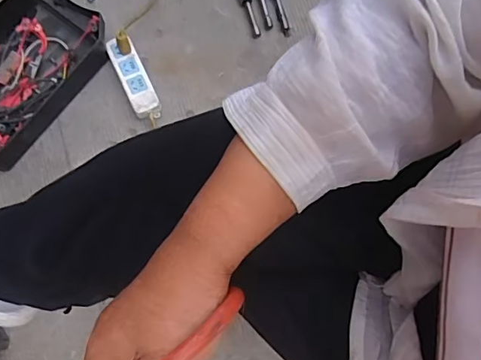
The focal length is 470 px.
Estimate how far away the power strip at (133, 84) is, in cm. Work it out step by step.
Endpoints: (115, 39), (152, 118)
Actual size ≈ 17.6 cm
Size in pixels = √((152 - 115)² + (118 - 39)²) = 87 px
Distance = focal length · actual size / size in pixels = 470 · 17.6 / 87 = 95.1 cm
